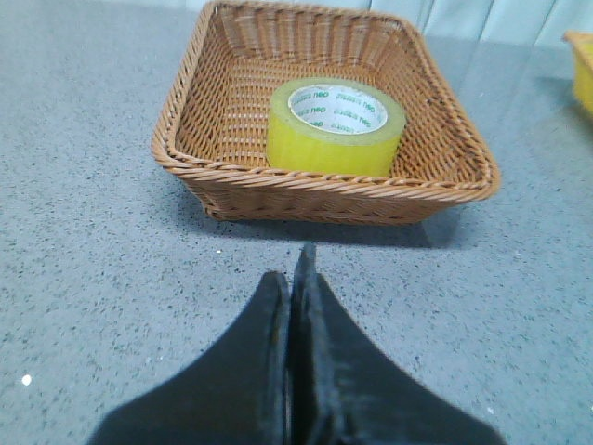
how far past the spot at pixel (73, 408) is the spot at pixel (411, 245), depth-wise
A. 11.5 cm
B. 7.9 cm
A
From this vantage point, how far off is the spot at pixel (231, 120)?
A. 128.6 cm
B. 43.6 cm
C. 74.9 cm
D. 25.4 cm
B
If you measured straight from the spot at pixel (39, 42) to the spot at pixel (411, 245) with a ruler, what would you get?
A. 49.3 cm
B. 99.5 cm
A
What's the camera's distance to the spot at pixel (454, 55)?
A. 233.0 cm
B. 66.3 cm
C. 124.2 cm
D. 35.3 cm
B
